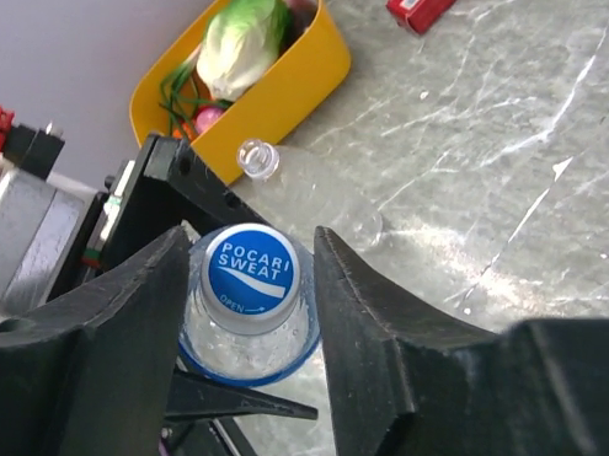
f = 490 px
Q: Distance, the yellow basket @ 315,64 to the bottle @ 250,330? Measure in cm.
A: approx. 49.9 centimeters
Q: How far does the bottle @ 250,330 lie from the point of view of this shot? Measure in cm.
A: approx. 14.3 centimeters
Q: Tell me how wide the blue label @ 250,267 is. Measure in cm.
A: approx. 2.5 centimeters
